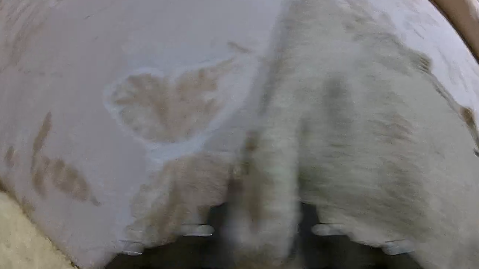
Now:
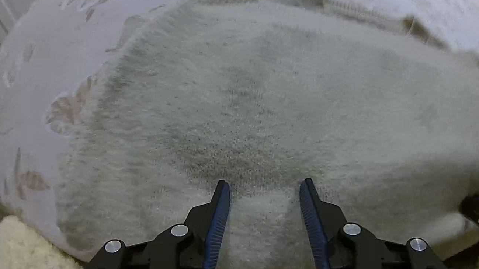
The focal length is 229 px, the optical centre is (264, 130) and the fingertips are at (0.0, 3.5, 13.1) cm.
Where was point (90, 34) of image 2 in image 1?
[204, 2]
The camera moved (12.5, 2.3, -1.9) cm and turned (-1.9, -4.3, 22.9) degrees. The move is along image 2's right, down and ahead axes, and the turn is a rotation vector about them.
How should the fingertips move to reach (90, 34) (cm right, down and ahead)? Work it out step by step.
In image 1: (204, 2)
Lens distortion: too large to triangulate
Depth ~ 19.1 cm
Right of the camera ~ -20.5 cm
Down from the camera ~ -11.3 cm
Offset = (right, down, depth) - fingertips = (-20.5, -11.3, 19.1) - (0.0, 3.5, 13.1) = (-20.5, -14.8, 6.0) cm
Between the fingers? no
